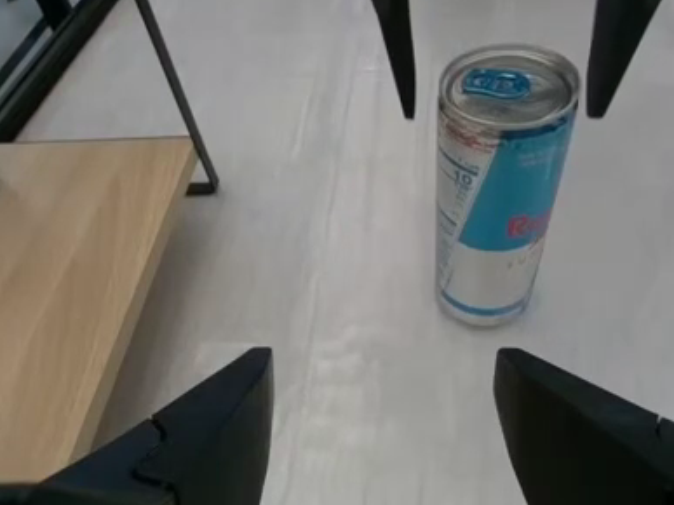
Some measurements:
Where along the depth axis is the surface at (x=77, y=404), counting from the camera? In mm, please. around 249 millimetres
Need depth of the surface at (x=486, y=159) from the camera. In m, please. around 0.218 metres
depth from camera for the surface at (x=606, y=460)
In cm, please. around 6.9 centimetres
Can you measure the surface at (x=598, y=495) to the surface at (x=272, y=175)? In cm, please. around 36.1 centimetres
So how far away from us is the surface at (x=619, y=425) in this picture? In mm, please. around 71 millimetres
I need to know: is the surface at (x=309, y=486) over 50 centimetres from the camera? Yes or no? no
